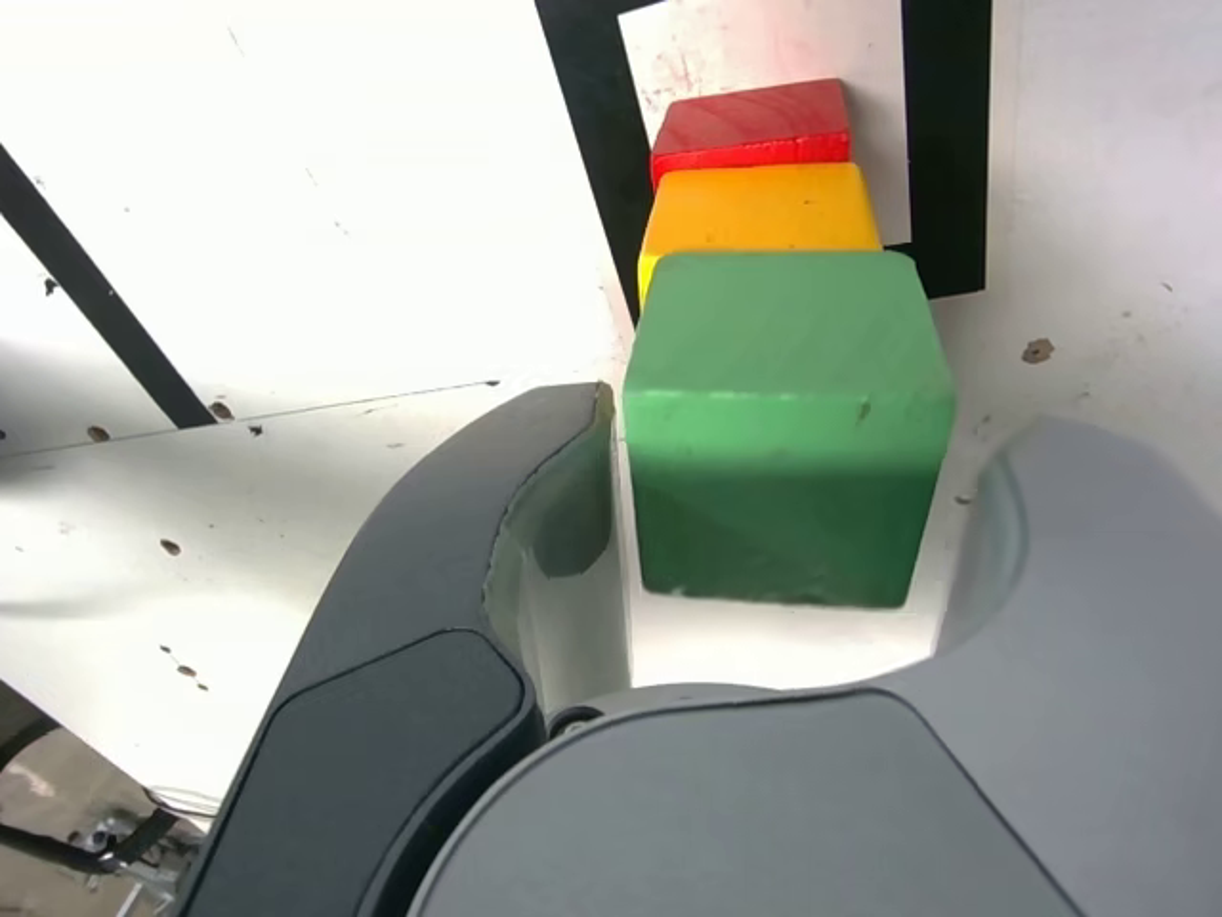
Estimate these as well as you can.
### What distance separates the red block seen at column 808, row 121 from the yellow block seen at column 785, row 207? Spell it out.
three centimetres

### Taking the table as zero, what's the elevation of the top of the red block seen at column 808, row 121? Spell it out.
four centimetres

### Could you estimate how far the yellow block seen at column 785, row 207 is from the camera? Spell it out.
thirteen centimetres

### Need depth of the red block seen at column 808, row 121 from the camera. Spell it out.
fifteen centimetres

